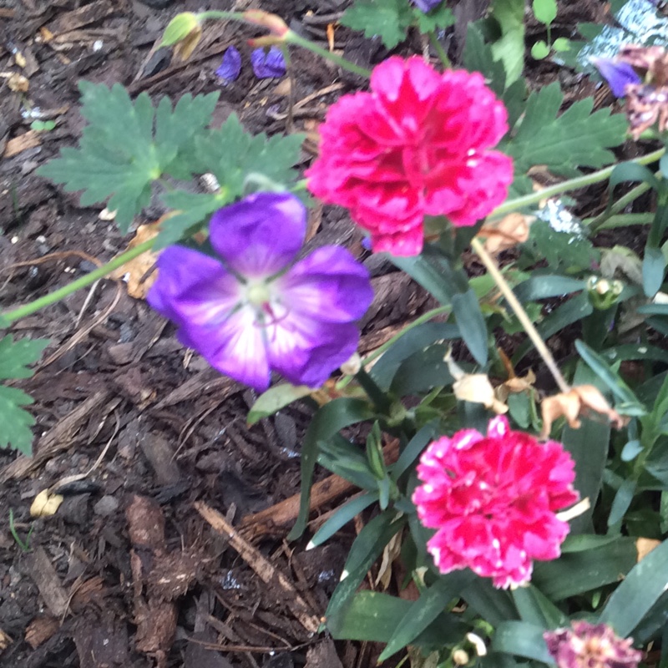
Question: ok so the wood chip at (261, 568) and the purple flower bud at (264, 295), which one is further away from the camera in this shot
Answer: wood chip

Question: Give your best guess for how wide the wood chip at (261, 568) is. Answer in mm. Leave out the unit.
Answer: 5

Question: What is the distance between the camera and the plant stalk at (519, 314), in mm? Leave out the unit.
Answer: 214

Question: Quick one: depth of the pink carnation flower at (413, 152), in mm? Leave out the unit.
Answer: 196

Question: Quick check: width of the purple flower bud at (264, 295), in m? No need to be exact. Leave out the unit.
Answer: 0.05

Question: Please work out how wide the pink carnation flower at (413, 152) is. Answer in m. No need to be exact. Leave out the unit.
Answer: 0.04

